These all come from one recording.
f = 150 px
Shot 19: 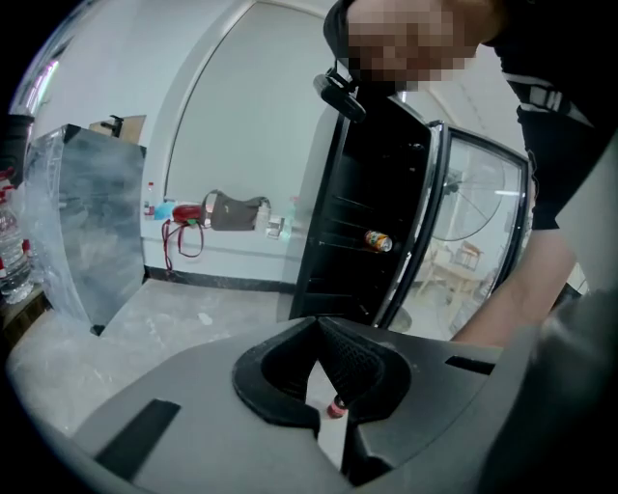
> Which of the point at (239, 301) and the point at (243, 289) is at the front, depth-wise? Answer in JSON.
{"answer": "point at (239, 301)"}
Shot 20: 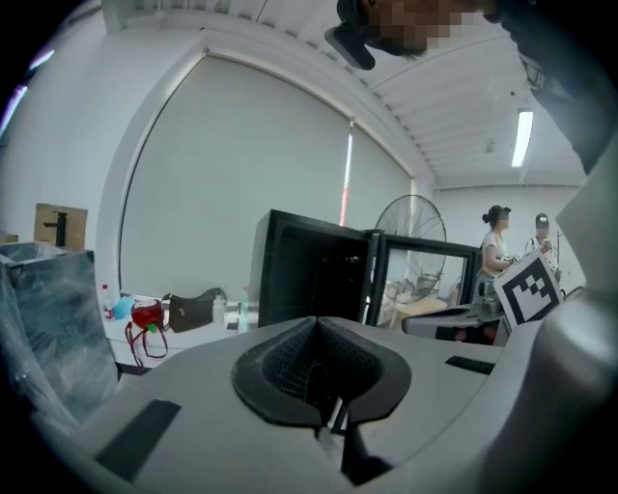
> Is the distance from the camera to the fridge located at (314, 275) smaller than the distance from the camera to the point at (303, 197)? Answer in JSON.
{"answer": true}
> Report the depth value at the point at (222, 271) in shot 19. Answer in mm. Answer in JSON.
{"answer_mm": 910}
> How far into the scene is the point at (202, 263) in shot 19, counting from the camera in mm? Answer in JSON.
{"answer_mm": 834}
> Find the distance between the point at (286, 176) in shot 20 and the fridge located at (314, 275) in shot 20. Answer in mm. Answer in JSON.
{"answer_mm": 869}
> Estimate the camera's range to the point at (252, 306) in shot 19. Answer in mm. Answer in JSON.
{"answer_mm": 839}
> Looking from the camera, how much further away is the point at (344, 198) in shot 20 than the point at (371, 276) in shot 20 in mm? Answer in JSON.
{"answer_mm": 990}
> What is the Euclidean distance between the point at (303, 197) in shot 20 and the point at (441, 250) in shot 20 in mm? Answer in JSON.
{"answer_mm": 1089}
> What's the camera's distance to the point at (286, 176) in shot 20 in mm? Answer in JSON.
{"answer_mm": 1152}
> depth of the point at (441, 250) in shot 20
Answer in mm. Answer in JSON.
{"answer_mm": 400}
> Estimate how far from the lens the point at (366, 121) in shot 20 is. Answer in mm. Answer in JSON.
{"answer_mm": 1536}
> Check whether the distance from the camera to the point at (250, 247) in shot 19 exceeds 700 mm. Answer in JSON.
{"answer": true}
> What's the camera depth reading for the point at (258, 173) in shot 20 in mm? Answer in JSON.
{"answer_mm": 1030}
